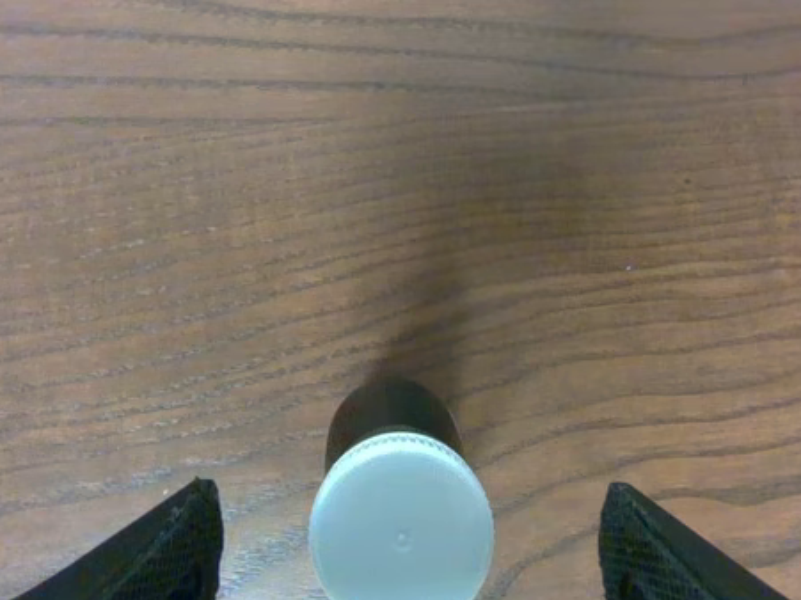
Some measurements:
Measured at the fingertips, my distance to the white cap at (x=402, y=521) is 0.5 cm.
